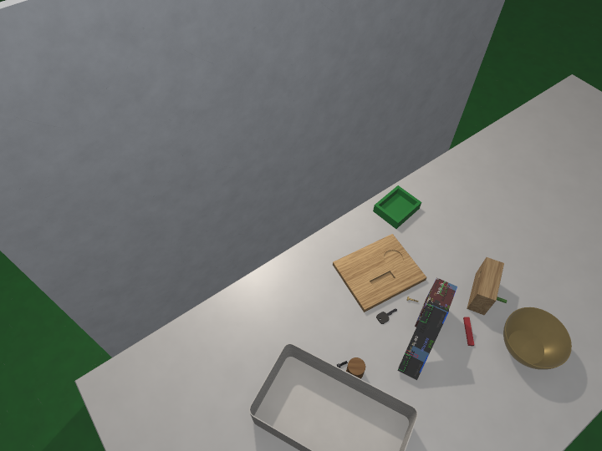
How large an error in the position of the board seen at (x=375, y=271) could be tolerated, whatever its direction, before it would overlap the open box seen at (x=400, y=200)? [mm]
26 millimetres
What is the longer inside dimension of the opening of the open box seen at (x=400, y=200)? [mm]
79 millimetres
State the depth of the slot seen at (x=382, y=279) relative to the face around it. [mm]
8 millimetres
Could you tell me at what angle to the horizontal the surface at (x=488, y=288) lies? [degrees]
0 degrees
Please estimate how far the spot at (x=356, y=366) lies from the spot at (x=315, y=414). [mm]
123 millimetres
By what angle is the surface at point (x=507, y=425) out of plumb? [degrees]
90 degrees
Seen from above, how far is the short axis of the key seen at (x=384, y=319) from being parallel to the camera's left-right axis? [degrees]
59 degrees
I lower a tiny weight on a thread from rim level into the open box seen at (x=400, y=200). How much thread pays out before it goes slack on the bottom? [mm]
20 millimetres
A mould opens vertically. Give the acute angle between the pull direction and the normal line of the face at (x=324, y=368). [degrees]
89 degrees
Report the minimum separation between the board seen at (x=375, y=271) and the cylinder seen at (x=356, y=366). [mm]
118 millimetres
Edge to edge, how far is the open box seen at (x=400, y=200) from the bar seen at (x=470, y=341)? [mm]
267 millimetres
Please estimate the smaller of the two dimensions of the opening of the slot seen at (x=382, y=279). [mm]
22 millimetres
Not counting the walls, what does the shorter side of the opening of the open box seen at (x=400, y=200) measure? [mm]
63 millimetres
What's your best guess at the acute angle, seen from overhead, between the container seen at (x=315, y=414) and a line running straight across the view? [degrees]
28 degrees
